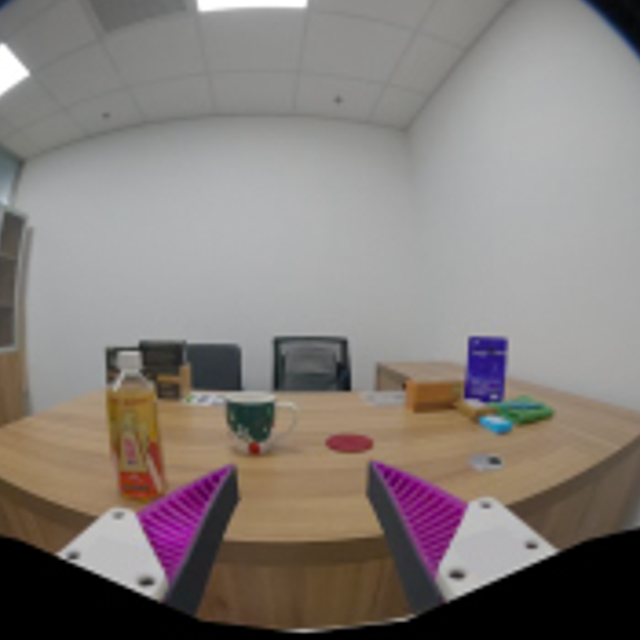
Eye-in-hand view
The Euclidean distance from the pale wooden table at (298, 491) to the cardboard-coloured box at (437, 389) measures 52.8 centimetres.
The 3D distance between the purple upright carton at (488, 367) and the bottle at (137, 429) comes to 83.3 centimetres.
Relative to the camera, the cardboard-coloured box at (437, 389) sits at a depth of 77.7 centimetres.
